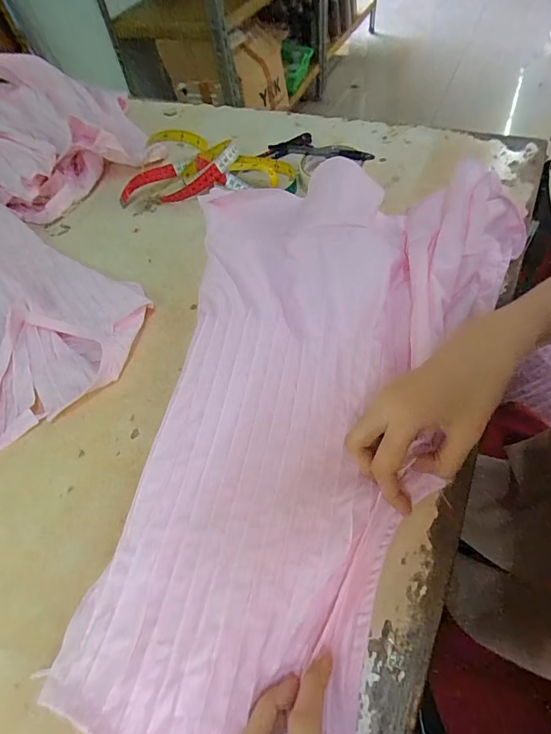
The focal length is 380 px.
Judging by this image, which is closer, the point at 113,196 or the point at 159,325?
the point at 159,325

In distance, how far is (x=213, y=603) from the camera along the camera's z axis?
0.24 meters

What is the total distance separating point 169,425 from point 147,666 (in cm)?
15.7

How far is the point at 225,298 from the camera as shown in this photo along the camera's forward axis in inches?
15.25

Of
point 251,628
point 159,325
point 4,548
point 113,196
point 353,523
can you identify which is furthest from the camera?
point 113,196

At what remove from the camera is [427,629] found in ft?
0.81

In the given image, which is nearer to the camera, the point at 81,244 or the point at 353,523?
the point at 353,523

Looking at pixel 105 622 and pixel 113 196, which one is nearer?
pixel 105 622

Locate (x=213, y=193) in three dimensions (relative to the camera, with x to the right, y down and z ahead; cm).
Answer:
(-7.3, -20.6, 45.4)

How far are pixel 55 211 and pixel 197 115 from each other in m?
0.32

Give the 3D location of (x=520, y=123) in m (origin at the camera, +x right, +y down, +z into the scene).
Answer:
(1.326, -1.320, 2.079)

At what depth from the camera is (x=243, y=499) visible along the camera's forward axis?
10.95 inches

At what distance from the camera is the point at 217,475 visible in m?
0.29

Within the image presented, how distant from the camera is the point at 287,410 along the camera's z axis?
32.3 cm

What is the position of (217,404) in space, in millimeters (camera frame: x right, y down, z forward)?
(-49, 32, 328)

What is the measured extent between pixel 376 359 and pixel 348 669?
0.22m

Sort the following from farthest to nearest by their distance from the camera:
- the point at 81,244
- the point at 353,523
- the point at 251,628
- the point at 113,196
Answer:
the point at 113,196 → the point at 81,244 → the point at 353,523 → the point at 251,628

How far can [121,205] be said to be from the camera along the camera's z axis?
0.54 m

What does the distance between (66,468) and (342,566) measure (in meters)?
0.24

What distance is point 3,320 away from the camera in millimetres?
416

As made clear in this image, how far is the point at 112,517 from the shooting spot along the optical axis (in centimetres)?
30.7

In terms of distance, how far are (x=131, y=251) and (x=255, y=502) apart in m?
0.36

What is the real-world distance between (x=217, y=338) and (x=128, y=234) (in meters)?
0.25
